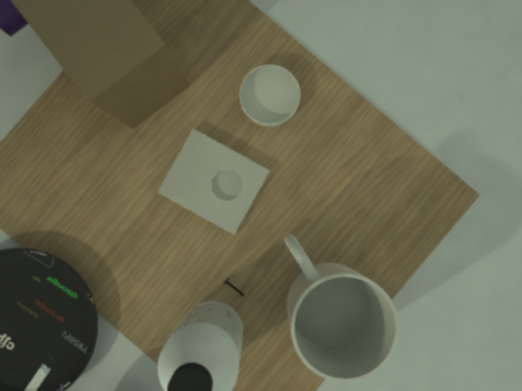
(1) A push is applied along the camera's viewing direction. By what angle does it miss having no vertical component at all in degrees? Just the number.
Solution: 88
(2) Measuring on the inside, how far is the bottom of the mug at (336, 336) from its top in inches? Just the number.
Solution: 3.3
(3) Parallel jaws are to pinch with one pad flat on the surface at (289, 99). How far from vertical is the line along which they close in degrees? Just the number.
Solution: 0
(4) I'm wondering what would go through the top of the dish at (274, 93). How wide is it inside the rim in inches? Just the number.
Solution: 2.3
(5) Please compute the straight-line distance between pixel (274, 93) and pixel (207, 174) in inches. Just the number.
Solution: 4.2
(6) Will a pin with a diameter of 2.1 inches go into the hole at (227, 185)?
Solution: Nope.
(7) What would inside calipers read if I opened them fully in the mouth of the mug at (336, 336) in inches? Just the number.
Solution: 3.2
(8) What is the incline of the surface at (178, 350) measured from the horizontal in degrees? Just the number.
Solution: 58
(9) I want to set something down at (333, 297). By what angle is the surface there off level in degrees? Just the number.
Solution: 0
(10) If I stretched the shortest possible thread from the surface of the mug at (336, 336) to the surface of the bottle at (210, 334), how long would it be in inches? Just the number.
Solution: 1.8
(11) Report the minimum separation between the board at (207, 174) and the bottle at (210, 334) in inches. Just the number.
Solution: 2.7
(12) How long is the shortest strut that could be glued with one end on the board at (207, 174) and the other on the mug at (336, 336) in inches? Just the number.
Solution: 2.0
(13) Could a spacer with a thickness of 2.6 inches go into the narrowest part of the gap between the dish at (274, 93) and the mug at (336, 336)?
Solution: Yep.
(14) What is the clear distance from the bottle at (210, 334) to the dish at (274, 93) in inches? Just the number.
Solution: 7.2
